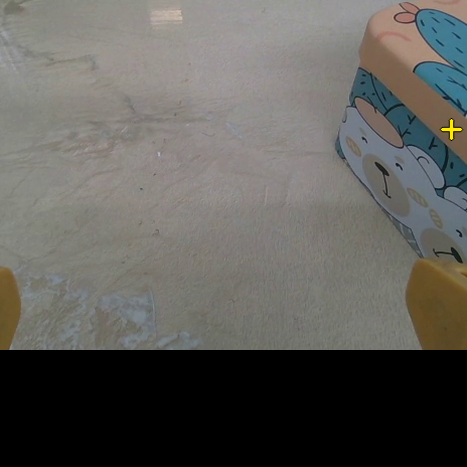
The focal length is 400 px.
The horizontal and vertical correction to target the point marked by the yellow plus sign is 0.075 meters to the right and 0.020 meters up.
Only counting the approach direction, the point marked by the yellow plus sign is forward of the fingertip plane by 0.045 meters.
